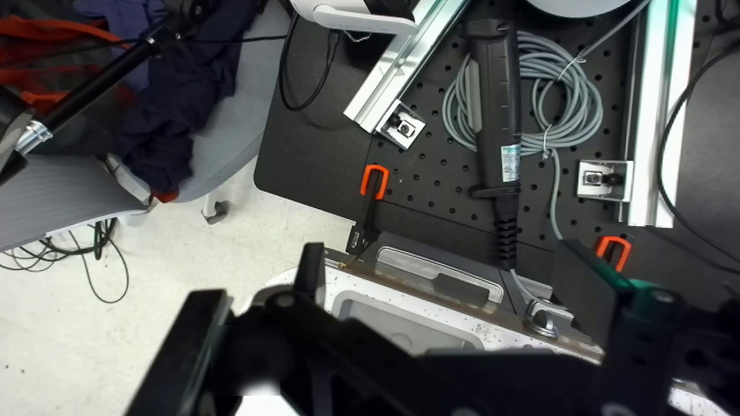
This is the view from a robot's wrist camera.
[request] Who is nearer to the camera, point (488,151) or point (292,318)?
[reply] point (292,318)
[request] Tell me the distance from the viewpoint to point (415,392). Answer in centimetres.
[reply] 7.5 cm
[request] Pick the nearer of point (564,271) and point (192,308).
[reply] point (192,308)
